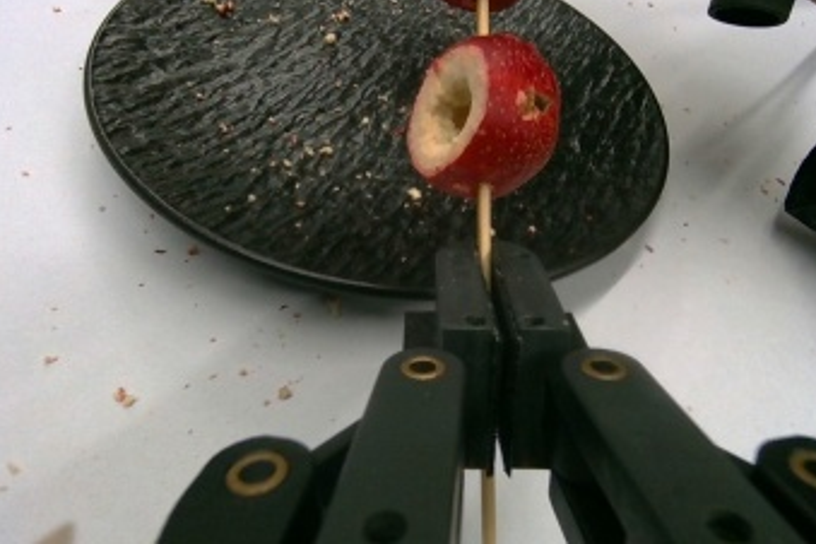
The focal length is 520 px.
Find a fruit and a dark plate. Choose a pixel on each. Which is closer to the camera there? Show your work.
Fruit: pixel (482, 128), depth ≈ 8.7 cm
Dark plate: pixel (249, 116), depth ≈ 18.1 cm
Compare the depths: 8.7 < 18.1
Closer: fruit
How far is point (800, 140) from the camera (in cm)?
25.5
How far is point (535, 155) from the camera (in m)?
0.091
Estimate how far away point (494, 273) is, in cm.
9.6
